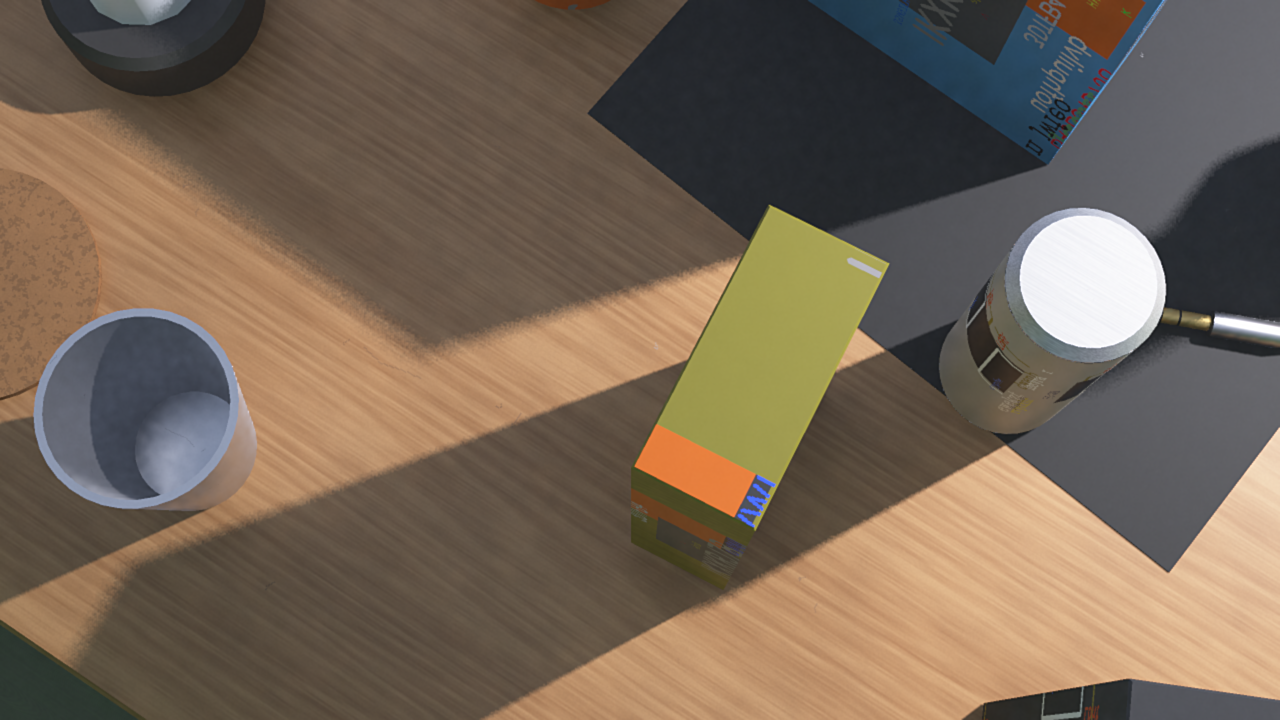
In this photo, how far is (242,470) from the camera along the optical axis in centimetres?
66.3

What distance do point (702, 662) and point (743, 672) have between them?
0.054 feet

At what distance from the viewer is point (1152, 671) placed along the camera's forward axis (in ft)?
2.200

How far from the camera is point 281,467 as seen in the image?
687mm

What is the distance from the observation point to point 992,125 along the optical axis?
2.358ft

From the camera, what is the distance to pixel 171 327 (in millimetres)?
623

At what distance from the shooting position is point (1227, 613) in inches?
26.61

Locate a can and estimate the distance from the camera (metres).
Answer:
(1052, 320), 0.563 metres

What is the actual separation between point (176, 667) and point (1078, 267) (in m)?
0.371

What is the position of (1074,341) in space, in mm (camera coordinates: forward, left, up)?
(562, -141, 6)

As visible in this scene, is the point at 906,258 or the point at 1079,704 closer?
the point at 1079,704

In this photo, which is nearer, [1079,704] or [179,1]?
[1079,704]

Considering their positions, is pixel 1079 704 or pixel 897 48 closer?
pixel 1079 704

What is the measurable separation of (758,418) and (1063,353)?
0.118 meters

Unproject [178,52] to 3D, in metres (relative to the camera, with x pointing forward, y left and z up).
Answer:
(0.691, 0.185, 0.123)

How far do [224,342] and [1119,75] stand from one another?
1.271ft

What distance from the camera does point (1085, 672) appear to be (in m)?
0.670

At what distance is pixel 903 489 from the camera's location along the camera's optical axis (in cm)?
68.6

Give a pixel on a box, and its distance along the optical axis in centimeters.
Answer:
[748, 394], 51.2 centimeters
